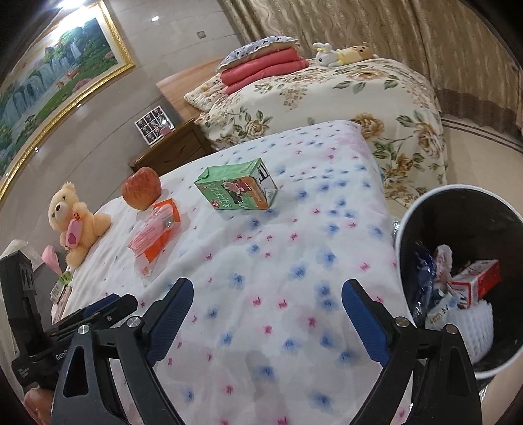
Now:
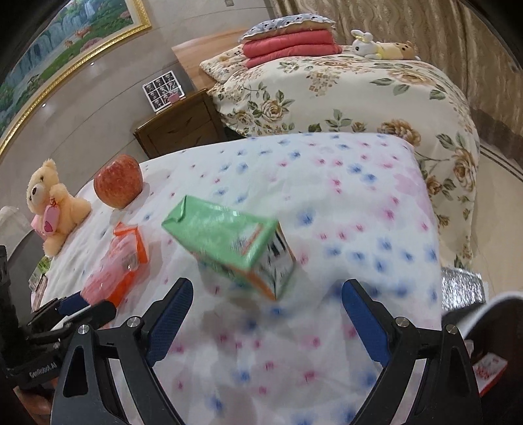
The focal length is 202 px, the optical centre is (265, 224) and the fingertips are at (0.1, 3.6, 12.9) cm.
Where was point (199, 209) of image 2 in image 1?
[218, 170]
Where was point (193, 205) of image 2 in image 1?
[213, 170]
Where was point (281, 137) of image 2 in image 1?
[262, 138]
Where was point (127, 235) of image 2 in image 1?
[164, 205]
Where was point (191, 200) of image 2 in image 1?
[211, 168]
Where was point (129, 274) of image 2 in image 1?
[166, 231]
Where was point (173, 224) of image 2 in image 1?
[202, 179]
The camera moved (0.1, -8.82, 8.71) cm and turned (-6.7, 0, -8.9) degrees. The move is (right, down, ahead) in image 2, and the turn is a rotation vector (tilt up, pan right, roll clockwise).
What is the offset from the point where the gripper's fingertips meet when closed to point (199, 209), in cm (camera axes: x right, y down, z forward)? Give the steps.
Match in image 1: (218, 170)
Lens distortion: too large to triangulate
Depth ≈ 13.1 cm
Right of the camera ≈ -4.5 cm
Down from the camera ≈ -1.0 cm
From the fingertips = (right, down, depth) − fingertips = (-4.5, -1.0, 13.1) − (0.1, 3.6, 12.9) = (-4.6, -4.6, 0.2) cm
Between the fingers? no
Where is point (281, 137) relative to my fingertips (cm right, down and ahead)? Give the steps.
Match in image 1: (262, 138)
Lens distortion: too large to triangulate
Depth ≈ 25.5 cm
Right of the camera ≈ 2.1 cm
Down from the camera ≈ -11.7 cm
From the fingertips = (right, down, depth) − fingertips = (2.1, -11.7, 25.5) − (0.1, 3.6, 12.9) = (2.0, -15.3, 12.6) cm
Between the fingers? no
